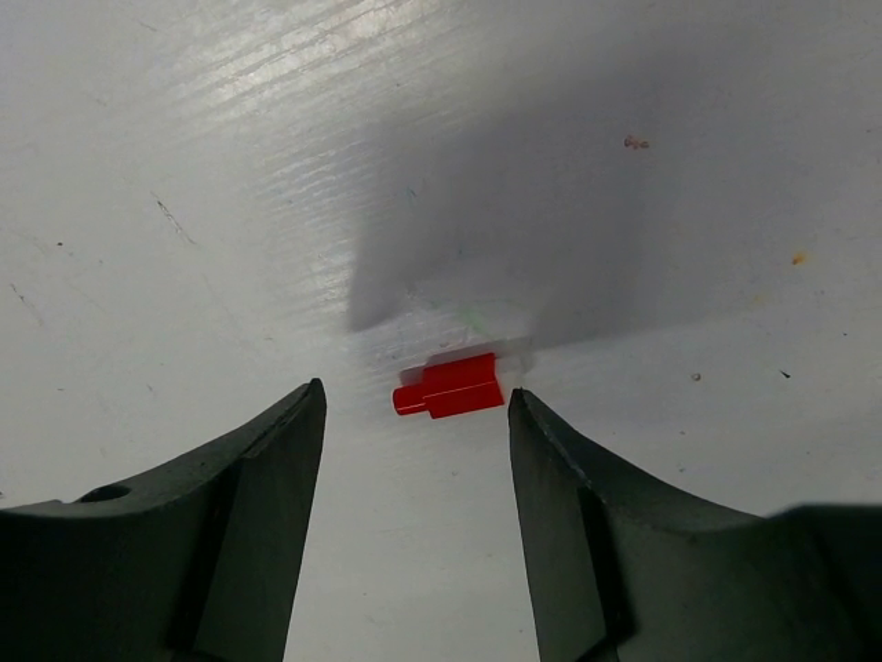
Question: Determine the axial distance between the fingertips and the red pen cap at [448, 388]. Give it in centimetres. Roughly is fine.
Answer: 1

